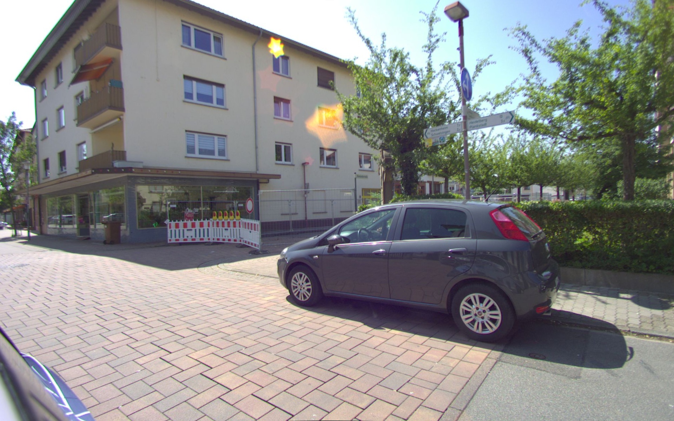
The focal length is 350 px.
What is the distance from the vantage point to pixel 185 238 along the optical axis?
18159mm

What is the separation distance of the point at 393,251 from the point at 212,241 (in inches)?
489

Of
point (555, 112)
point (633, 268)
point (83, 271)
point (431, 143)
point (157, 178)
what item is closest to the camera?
point (633, 268)

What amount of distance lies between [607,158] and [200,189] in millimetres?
34985

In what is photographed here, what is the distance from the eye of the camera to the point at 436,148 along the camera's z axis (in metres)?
7.99

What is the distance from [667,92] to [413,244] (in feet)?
14.5

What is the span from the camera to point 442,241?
3.84 meters

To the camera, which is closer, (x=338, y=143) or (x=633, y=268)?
(x=633, y=268)

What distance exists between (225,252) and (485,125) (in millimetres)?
9510

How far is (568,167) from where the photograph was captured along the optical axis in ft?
71.2

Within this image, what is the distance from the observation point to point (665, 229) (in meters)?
5.07

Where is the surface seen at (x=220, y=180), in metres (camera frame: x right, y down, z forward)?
(-6.22, -1.57, 19.68)

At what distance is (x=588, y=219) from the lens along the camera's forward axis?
17.7 feet

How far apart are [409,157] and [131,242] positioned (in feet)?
46.7

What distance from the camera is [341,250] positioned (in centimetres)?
468

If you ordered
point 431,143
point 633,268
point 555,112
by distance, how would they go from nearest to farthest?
1. point 633,268
2. point 555,112
3. point 431,143

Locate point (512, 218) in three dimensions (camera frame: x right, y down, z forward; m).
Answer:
(1.86, 0.09, 3.60)

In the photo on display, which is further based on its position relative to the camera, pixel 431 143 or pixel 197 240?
pixel 197 240

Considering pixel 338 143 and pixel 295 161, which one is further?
pixel 338 143

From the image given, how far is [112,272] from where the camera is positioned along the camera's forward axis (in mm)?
8606

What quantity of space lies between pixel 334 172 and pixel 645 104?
20858 mm

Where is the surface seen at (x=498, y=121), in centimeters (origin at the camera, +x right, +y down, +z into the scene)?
(290, -150, 611)

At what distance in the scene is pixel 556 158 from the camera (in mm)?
19481
